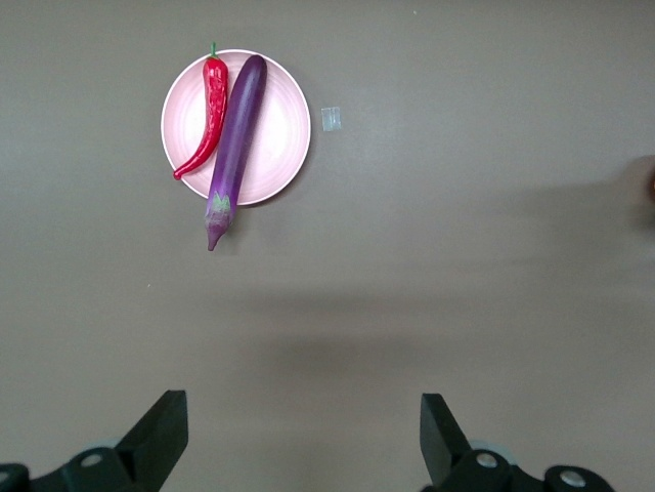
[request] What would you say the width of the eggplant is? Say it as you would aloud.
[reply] four centimetres
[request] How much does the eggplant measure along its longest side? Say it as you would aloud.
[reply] twenty-five centimetres
